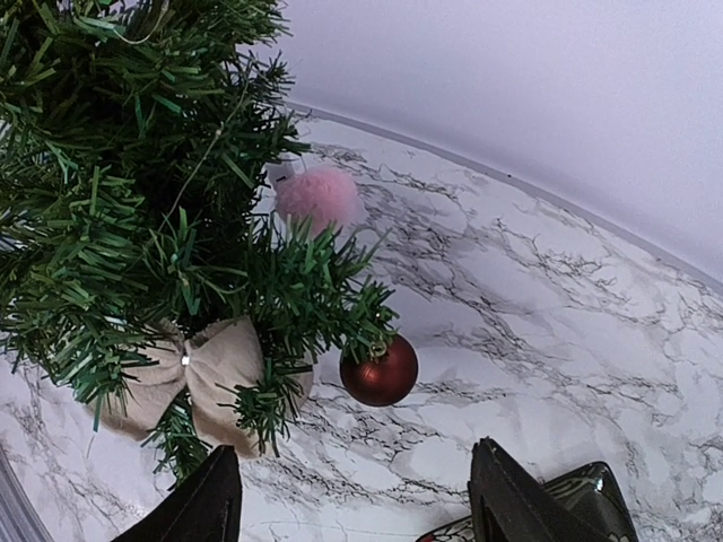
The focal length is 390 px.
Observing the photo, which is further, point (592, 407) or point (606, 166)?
point (606, 166)

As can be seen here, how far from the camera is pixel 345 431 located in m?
0.34

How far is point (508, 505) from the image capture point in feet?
0.22

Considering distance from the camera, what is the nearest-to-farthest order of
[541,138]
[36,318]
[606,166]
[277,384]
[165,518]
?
[165,518]
[36,318]
[277,384]
[606,166]
[541,138]

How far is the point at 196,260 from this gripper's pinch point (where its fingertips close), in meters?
0.08

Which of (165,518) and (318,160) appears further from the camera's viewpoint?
(318,160)

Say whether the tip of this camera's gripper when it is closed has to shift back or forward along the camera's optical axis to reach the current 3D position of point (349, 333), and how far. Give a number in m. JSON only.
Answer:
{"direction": "forward", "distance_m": 0.088}

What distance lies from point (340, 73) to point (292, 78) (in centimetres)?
11.6

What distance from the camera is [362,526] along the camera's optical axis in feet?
0.93

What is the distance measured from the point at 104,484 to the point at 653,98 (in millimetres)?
731

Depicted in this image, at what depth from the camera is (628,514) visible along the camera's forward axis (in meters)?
0.23

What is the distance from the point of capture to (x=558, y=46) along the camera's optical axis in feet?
1.16

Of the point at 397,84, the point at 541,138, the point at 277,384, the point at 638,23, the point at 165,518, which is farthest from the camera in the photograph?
the point at 397,84

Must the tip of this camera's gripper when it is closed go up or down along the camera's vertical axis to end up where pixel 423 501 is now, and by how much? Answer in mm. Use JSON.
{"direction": "down", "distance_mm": 151}

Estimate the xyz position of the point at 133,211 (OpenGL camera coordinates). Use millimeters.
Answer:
(-79, 20, -125)

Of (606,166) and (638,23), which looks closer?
(638,23)

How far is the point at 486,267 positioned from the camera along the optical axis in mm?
428

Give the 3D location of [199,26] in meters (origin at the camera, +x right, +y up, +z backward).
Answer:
(-0.057, 0.089, -0.118)

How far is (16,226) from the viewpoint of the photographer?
0.421 ft

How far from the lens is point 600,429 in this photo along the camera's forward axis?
0.31 metres

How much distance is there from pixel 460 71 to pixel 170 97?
45.1 cm

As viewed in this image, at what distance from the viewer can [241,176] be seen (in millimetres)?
166

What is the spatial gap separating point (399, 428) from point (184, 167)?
287mm

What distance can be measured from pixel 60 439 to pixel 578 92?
29.01 inches

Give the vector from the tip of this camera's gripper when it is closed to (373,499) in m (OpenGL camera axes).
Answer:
(0.018, -0.150, -0.204)

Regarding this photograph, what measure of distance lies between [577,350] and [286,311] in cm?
32.0

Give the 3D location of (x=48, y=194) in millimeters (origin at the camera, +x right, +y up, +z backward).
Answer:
(-135, 32, -135)
